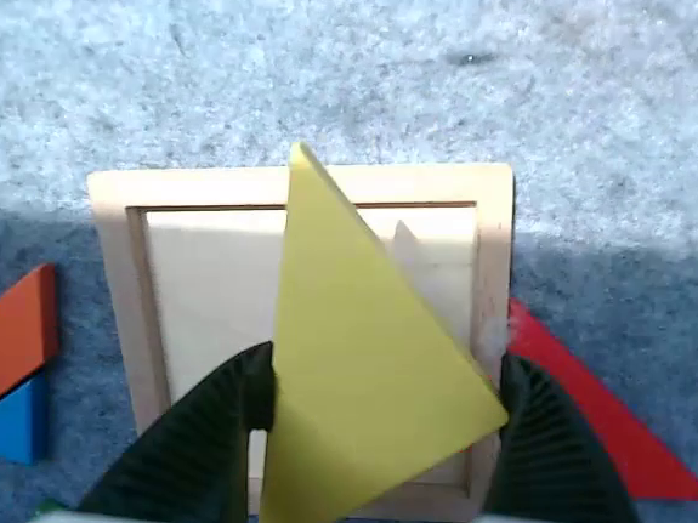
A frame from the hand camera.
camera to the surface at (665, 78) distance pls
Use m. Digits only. 0.147
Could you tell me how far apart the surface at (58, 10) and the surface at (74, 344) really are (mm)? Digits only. 105
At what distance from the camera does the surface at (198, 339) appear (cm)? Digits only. 18.0
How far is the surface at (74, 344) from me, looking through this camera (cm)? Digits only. 18.7
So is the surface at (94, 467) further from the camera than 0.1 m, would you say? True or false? true
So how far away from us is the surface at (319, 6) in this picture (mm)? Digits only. 149
